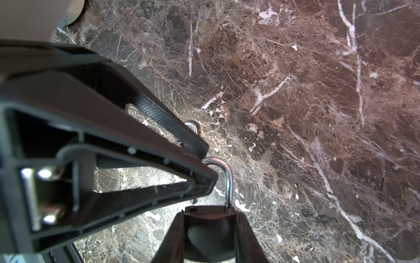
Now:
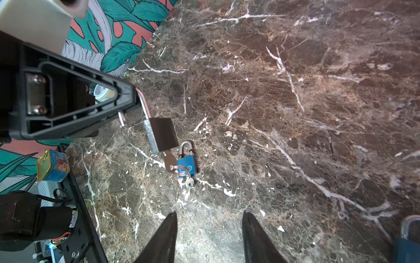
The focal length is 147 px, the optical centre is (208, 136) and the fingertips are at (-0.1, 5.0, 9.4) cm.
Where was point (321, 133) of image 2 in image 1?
[376, 162]
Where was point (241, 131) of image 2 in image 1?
[271, 129]
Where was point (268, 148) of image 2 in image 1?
[303, 163]
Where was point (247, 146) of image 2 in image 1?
[275, 152]
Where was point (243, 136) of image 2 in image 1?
[273, 137]
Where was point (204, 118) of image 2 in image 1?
[219, 93]
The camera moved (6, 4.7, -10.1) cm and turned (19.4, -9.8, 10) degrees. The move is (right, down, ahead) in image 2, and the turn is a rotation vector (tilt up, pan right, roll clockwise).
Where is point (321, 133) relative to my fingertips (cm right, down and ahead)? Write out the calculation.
Same point in image 1: (376, 162)
Lens distortion: small
With the camera's turn undone = (376, 162) rotated by (-19.4, 9.8, -10) degrees = (483, 188)
Shift in x = 483 − 321 = 162 px
Pixels from centre = 483 − 208 = 275 px
Depth = (focal length × move right − pixels from centre × move ahead) / shift = (147 × 6 − 275 × (-10.1)) / 162 = (882 − (-2777.5)) / 162 = 3659.5 / 162 = 22.6 cm
Right of the camera = (x − centre x) × depth / focal length = (321 − 208) × 22.6 / 147 = 17.4 cm
Down from the camera = (y − centre y) × depth / focal length = (133 − 136) × 22.6 / 147 = -0.5 cm
Offset = (right, down, depth) − fingertips = (17.4, -0.5, 22.6) − (-0.1, 5.0, 9.4) = (17.5, -5.5, 13.2) cm
If I closed now, would that point be between the fingertips? no
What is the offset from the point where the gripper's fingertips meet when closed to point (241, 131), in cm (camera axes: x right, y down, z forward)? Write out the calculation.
Same point in image 1: (271, 129)
Lens distortion: small
With the camera's turn undone = (271, 129) rotated by (-19.4, 9.8, -10) degrees = (308, 167)
Shift in x = 308 − 241 = 67 px
Pixels from centre = 308 − 208 = 100 px
Depth = (focal length × move right − pixels from centre × move ahead) / shift = (147 × 6 − 100 × (-10.1)) / 67 = (882 − (-1010)) / 67 = 1892 / 67 = 28.2 cm
Right of the camera = (x − centre x) × depth / focal length = (241 − 208) × 28.2 / 147 = 6.3 cm
Down from the camera = (y − centre y) × depth / focal length = (131 − 136) × 28.2 / 147 = -1.0 cm
Offset = (right, down, depth) − fingertips = (6.3, -1.0, 28.2) − (-0.1, 5.0, 9.4) = (6.4, -6.0, 18.8) cm
If I closed now, would that point be between the fingertips? no
